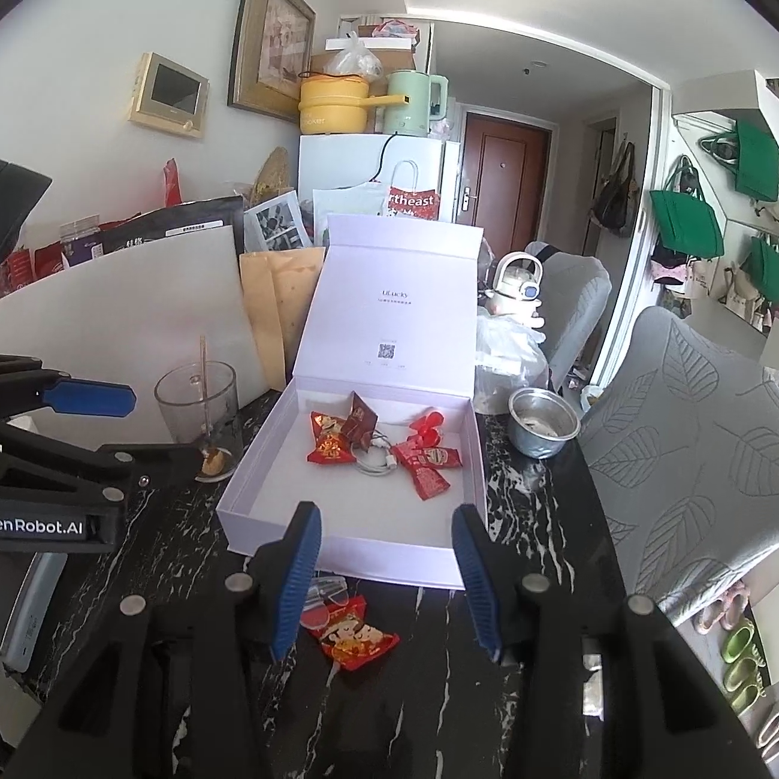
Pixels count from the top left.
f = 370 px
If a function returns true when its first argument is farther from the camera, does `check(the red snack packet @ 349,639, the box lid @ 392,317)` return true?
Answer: No
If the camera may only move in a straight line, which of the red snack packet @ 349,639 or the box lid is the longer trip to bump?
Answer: The box lid
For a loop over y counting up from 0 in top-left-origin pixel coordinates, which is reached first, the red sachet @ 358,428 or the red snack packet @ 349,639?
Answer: The red sachet
